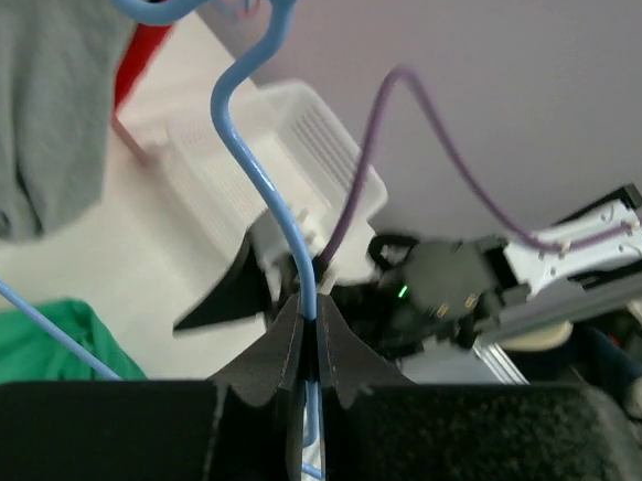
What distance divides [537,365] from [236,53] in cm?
219.3

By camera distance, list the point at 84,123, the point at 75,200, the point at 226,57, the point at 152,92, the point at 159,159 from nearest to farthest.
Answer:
the point at 84,123, the point at 75,200, the point at 159,159, the point at 152,92, the point at 226,57

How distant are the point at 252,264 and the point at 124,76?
0.862 ft

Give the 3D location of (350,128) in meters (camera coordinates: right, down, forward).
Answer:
(0.059, -0.226, 0.880)

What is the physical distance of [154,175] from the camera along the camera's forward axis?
605mm

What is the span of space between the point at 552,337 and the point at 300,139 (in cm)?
102.0

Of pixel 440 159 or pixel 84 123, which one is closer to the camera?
pixel 84 123

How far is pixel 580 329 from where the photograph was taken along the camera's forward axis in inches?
86.28

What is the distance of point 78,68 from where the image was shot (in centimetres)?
38.3

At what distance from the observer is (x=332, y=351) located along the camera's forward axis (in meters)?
0.092

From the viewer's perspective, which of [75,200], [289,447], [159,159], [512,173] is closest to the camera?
[289,447]

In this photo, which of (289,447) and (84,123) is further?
(84,123)

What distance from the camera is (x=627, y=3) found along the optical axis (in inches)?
23.68

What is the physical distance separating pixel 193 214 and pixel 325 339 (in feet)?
1.794

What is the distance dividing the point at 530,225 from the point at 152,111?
68.3cm

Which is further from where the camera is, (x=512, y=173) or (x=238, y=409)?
(x=512, y=173)

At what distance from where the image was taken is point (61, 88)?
1.267 ft

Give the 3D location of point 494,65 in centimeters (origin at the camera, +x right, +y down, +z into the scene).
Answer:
(28.3, -28.4, 71.0)

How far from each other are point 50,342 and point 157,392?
45.2cm

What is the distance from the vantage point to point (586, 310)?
81.6cm

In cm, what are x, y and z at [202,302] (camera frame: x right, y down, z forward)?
(-10.2, 5.4, 37.1)

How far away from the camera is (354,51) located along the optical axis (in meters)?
0.804

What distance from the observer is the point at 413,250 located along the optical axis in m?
0.292
